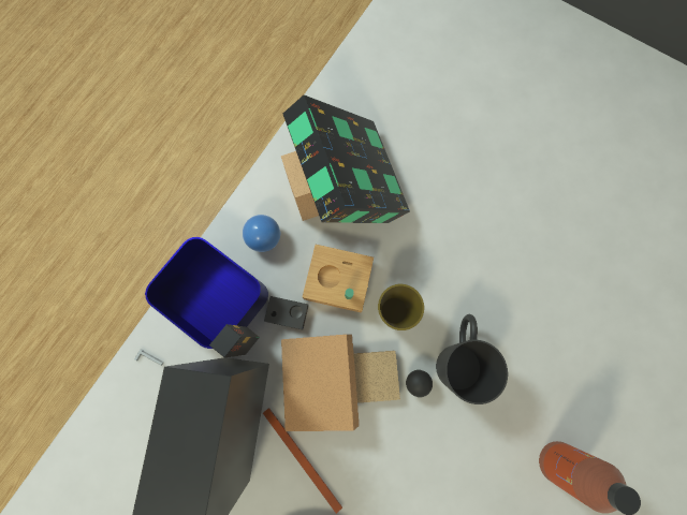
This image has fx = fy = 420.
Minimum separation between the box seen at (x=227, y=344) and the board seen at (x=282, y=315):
24 mm
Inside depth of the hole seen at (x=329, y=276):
10 mm
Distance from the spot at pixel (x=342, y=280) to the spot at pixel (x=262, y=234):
141 mm
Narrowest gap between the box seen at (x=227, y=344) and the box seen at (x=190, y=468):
8 mm
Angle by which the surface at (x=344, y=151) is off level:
50 deg
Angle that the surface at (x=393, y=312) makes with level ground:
0 deg
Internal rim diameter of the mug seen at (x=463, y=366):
80 mm
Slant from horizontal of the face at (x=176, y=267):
90 deg
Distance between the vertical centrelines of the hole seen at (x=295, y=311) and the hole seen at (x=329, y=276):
74 mm
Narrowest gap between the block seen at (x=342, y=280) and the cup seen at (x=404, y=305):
23 mm
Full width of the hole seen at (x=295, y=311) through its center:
20 mm
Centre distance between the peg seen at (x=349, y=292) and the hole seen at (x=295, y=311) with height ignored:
85 mm
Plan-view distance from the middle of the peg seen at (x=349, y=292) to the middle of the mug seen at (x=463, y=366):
202 mm
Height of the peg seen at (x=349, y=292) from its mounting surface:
37 mm
